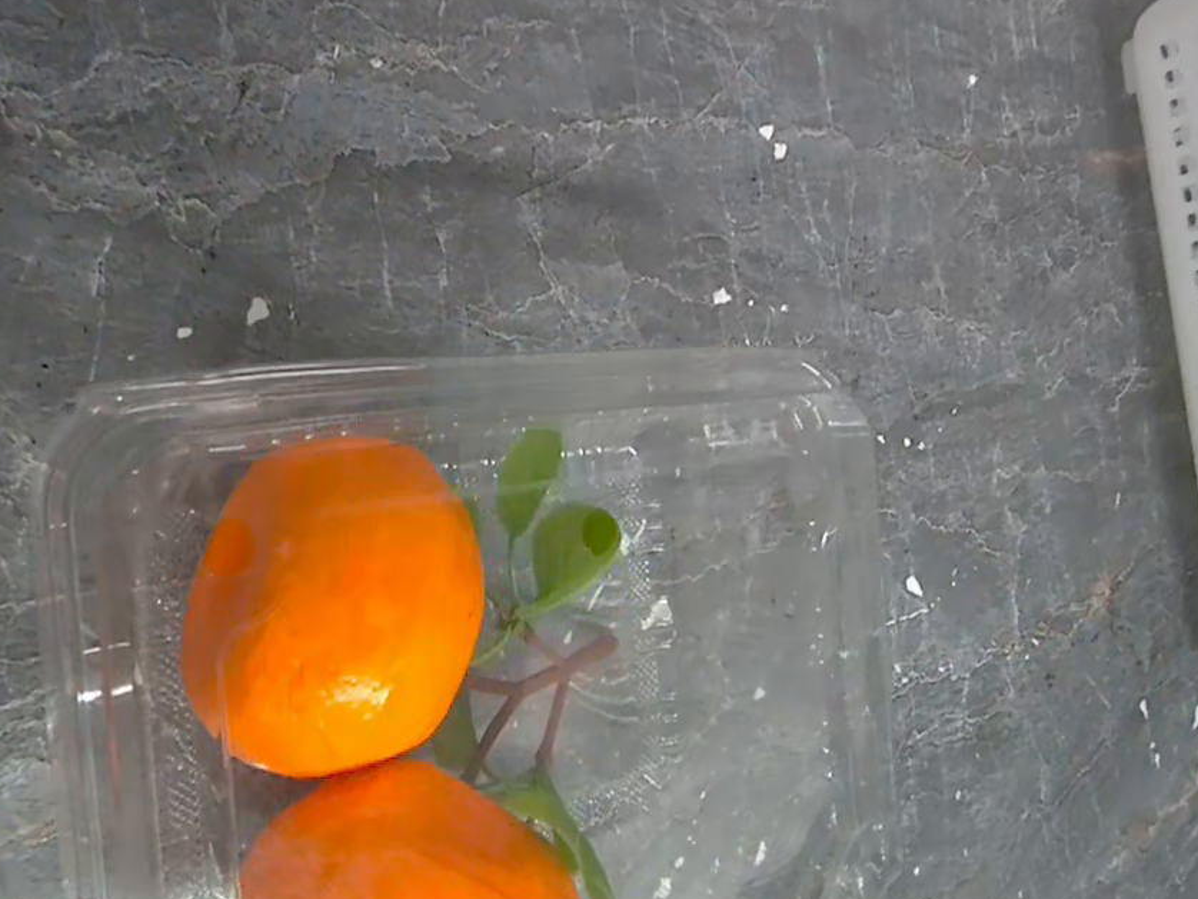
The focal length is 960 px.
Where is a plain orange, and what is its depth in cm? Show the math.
Pixel: (338, 588)
Edge pixels: (191, 581), (478, 635)
Size in pixels = √((478 - 191)² + (635 - 581)²) = 292 px
True size ≈ 5.3 cm
Distance from the camera = focal length × true size / size in pixels = 960 × 5.3 / 292 = 17.4 cm
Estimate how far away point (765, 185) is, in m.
0.299
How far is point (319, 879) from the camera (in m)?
0.163
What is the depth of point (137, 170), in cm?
20.2
